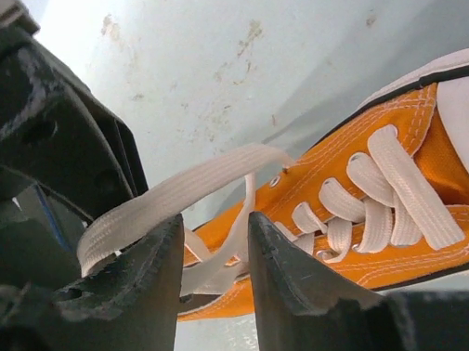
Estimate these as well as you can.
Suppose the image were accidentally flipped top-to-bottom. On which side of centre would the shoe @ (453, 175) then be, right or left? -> right
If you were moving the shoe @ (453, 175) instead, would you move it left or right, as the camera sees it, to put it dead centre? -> left
